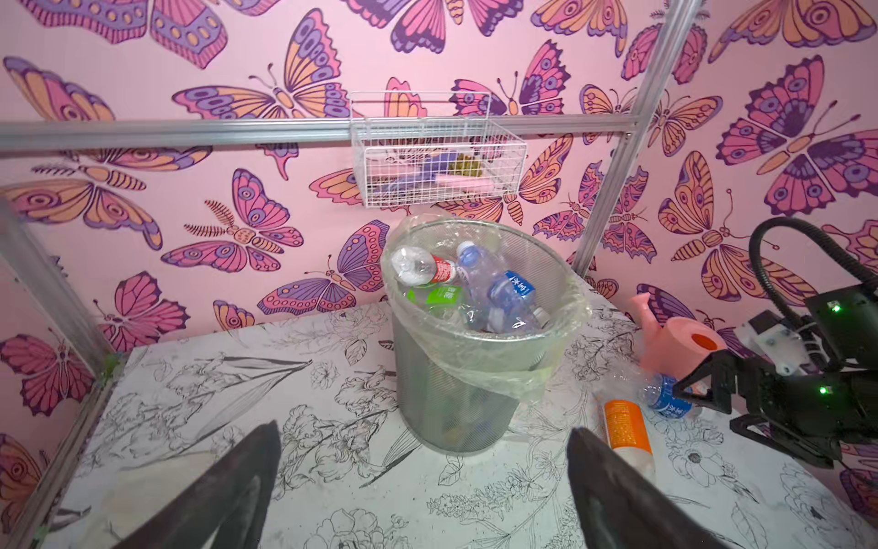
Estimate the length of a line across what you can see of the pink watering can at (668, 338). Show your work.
Actual span ~ 12.0 cm
Endpoints: (650, 372), (681, 317)
Span in pixels = sqrt((681 - 650)**2 + (372 - 317)**2) = 63 px
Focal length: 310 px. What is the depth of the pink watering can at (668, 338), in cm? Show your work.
Distance from the camera = focal length * actual span / span in pixels = 310 * 12.0 / 63 = 59.0 cm
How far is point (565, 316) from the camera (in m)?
0.343
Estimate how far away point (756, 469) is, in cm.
51.4
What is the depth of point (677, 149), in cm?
68.1
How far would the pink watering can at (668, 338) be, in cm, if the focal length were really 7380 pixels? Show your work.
Distance from the camera = focal length * actual span / span in pixels = 7380 * 12.0 / 63 = 1405.7 cm
